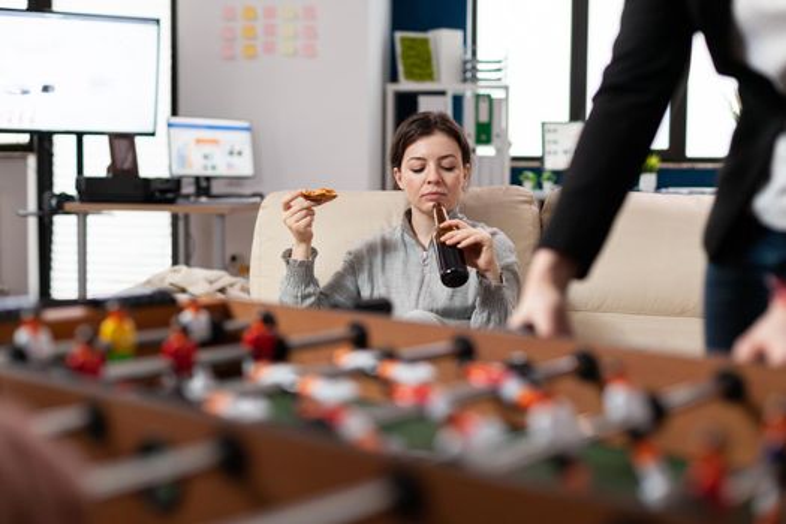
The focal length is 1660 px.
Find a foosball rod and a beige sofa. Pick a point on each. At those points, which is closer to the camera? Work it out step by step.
Foosball rod: at (605, 427), depth: about 219.4 cm
Beige sofa: at (601, 303), depth: about 474.4 cm
Comparison: 219.4 < 474.4
Answer: foosball rod
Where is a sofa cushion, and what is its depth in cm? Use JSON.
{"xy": [376, 219], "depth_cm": 481.0}
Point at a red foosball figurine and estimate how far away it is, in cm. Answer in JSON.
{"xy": [710, 469], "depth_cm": 197.4}
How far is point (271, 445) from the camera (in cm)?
203.0
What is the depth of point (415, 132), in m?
4.700
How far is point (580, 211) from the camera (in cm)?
269.5
